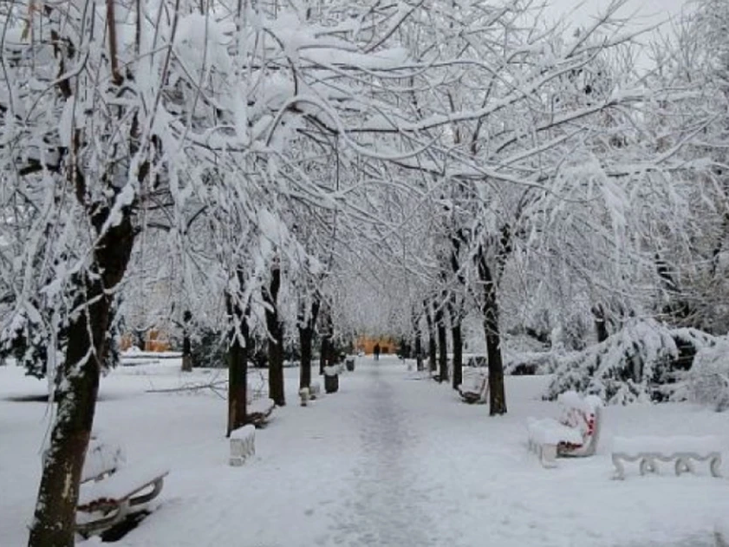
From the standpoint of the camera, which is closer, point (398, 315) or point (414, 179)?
point (414, 179)

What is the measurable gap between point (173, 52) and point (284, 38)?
0.79 metres

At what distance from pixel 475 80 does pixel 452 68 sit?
1.34m

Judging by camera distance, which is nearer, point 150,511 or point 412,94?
point 412,94

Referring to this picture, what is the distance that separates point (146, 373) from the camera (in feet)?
129

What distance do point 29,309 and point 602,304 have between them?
13547 millimetres

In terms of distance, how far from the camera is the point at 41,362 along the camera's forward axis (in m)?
22.4

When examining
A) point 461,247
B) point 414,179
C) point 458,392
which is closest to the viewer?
point 414,179

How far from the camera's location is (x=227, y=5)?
5.23 meters

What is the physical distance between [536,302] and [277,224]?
1215 cm

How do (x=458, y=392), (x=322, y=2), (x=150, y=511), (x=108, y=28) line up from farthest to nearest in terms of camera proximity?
(x=458, y=392)
(x=150, y=511)
(x=322, y=2)
(x=108, y=28)

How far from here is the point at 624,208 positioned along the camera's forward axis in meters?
7.36

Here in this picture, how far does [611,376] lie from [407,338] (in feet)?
72.0

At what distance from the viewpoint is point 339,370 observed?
117ft

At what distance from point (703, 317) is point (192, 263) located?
1184 cm

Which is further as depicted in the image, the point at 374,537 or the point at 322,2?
the point at 374,537

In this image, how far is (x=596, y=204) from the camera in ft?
30.6

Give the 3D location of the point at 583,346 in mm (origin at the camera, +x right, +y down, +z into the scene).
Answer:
(11327, 3761, 37042)

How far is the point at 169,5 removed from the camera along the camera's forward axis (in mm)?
4329

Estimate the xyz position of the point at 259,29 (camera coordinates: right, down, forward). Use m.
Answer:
(-0.50, -1.16, 3.41)

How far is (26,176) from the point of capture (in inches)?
252

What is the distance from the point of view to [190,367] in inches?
1601

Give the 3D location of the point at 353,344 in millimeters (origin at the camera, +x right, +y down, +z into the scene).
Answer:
(-1065, 6721, 67618)
